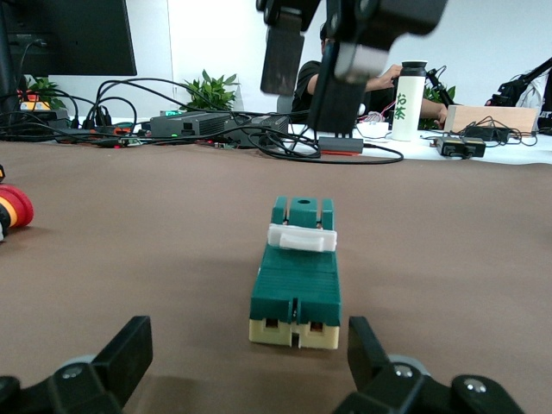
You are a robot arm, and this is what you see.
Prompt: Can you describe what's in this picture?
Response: A green and cream plastic component sits on a brown surface between black gripper parts, with cables, electronics, plants and a person in the background.

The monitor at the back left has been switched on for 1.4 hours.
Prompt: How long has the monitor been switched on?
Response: The monitor has been on for 1.4 hours.

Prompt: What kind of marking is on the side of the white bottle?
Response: A green leafy design.

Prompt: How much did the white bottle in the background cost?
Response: Can't tell from the photo.

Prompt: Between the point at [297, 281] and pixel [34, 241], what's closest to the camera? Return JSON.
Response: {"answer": "point at [297, 281]"}

